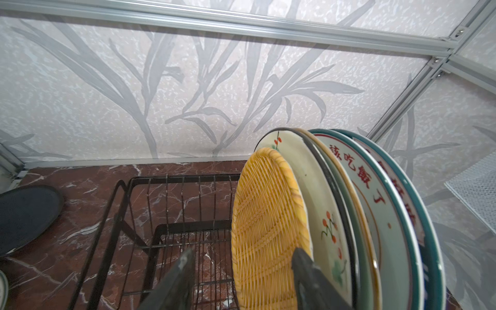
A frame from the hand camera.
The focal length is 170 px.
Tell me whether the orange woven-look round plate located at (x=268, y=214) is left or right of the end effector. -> Going by the photo, right.
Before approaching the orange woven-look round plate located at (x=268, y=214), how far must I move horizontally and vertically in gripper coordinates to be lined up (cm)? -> In gripper coordinates, pointing the fingers straight at the orange woven-look round plate located at (x=268, y=214) calls for a shift of 2.6 cm to the right and 4.2 cm down.
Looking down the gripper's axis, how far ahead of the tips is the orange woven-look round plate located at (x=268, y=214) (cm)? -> 7.2 cm from the fingertips.
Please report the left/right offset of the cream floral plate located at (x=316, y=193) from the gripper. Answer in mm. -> For the cream floral plate located at (x=316, y=193): 52 mm to the right.
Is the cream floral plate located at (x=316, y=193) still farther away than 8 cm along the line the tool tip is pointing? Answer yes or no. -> No.
